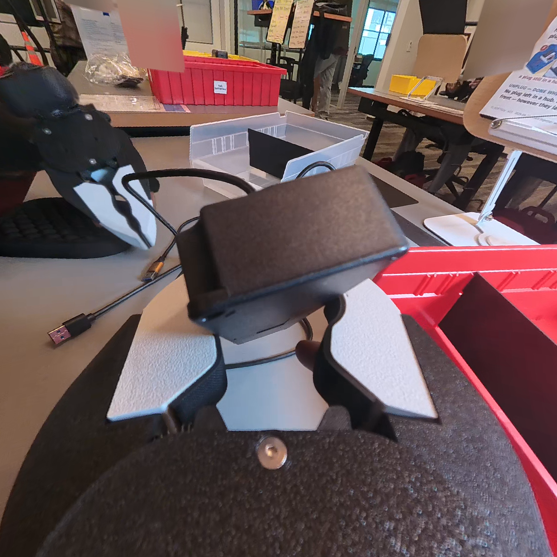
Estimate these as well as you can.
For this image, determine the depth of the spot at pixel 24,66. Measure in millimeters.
About 168 millimeters.
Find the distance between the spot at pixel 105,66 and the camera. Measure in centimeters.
About 87.0 centimeters.
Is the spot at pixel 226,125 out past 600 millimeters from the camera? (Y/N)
N.
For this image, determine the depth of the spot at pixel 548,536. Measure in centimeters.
About 16.5 centimeters.
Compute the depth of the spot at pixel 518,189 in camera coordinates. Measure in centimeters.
About 158.4 centimeters.
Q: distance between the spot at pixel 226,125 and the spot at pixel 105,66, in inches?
About 32.0 inches.
